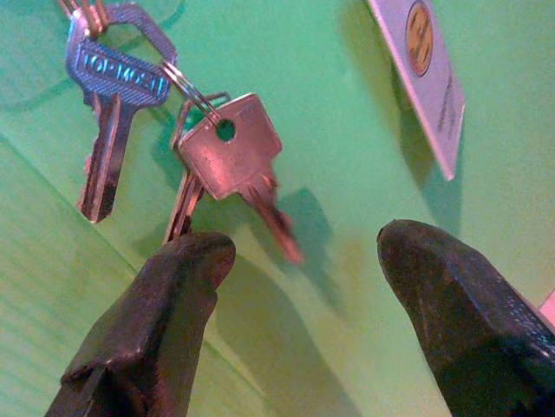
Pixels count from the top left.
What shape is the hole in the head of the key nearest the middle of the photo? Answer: The hole is round.
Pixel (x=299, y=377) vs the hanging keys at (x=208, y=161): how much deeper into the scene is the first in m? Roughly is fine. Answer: about 0.05 m
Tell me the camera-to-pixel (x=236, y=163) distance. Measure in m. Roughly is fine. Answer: about 0.10 m
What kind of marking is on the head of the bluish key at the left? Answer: Raised lettering
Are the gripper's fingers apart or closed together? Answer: Apart
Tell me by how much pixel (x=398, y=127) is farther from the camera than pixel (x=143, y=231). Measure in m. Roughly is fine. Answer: about 0.04 m
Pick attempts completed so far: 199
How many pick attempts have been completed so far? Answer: 199 pick attempts
